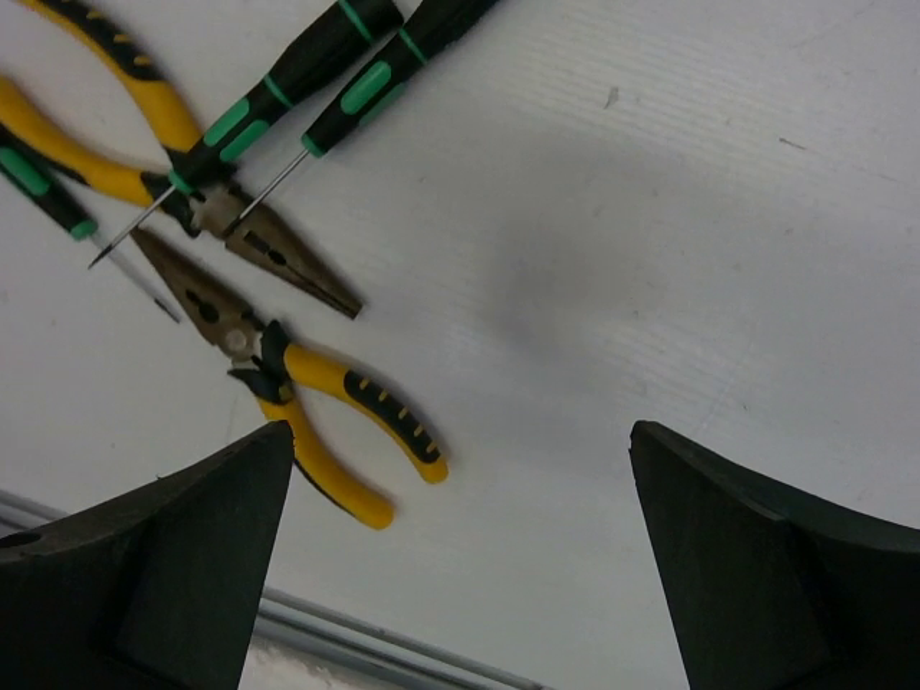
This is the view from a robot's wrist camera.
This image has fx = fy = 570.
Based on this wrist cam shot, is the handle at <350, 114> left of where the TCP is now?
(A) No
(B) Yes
B
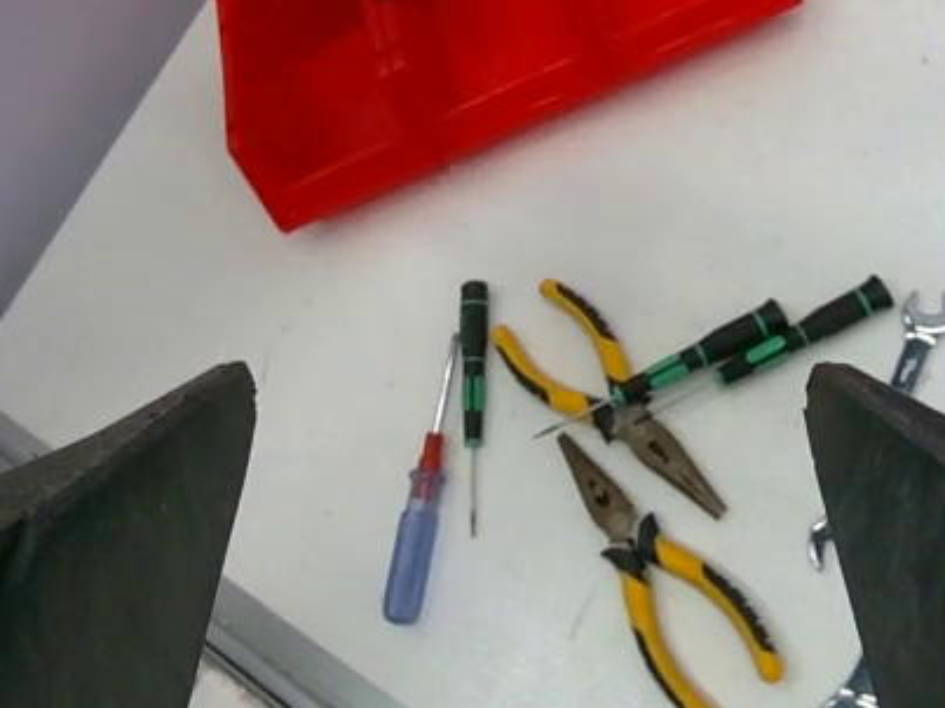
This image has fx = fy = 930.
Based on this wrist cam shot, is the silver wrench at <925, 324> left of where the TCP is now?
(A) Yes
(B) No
B
